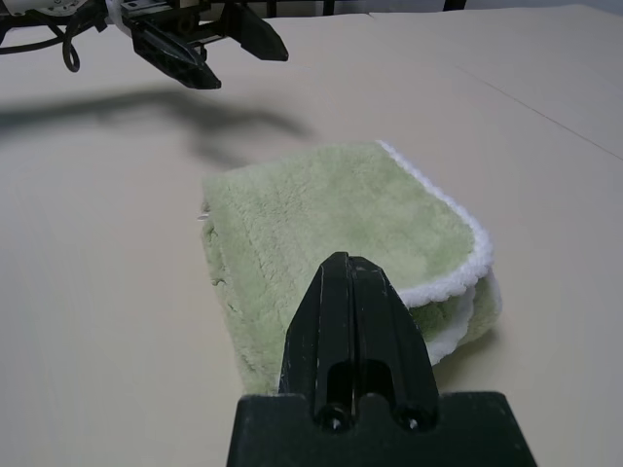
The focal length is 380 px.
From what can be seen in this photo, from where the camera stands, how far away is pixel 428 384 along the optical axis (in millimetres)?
72

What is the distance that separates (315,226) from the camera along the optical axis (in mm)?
191

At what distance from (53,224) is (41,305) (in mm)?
65

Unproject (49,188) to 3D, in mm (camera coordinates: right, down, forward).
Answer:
(-179, -32, 264)

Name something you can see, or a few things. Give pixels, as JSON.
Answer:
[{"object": "towel", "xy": [331, 223]}]

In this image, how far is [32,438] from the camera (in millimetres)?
152

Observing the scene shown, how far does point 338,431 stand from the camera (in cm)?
6.2

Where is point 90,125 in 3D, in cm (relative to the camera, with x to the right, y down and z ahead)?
(-18.6, -9.4, 32.7)

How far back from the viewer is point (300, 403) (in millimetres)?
64

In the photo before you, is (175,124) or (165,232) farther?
(175,124)

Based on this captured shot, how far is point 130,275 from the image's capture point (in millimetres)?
215

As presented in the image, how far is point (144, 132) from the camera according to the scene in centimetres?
32.6

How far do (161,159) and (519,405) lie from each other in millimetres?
281

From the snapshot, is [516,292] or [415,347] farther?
[516,292]

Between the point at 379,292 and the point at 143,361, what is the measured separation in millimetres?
133

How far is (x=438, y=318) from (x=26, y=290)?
8.18 inches

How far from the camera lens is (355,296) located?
96 mm
